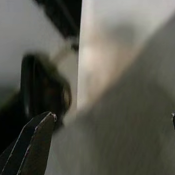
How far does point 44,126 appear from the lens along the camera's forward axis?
9.4 cm

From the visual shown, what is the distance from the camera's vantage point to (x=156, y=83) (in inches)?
5.74

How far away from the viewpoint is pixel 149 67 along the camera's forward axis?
158mm

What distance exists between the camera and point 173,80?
0.141 meters

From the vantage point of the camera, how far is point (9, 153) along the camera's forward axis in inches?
2.94

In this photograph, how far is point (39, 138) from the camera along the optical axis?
8.6 cm

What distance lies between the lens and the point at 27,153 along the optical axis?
0.243 feet

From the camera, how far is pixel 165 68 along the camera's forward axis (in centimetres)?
14.9
